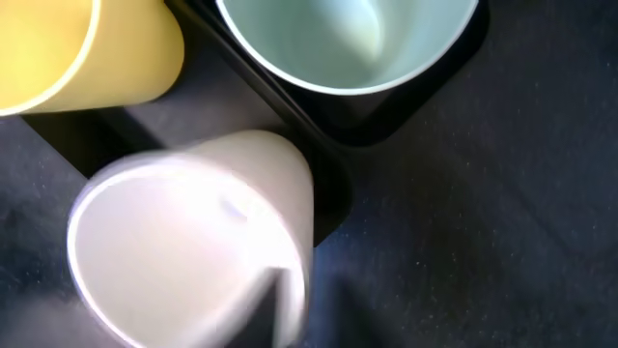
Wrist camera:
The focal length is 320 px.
How far away from the viewer does the spot at (572, 215) sit in cm? Format: JSON
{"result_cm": 17.3}

Using depth, how far is the spot at (572, 215) from the spot at (162, 123) in cm? Format: JSON
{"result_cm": 22.9}

Is distance camera to the spot at (162, 123) smaller than 30 cm? Format: JSON
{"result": true}

The spot at (415, 132) is how far from the camera in cm? Format: JSON
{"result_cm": 16.8}

Tell me whether the spot at (282, 307) is closer to the camera than the spot at (545, 89). Format: JSON
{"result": true}

Is the distance from the camera to the spot at (257, 37) smaller than the distance from the camera to the spot at (186, 147)? Format: JSON
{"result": true}

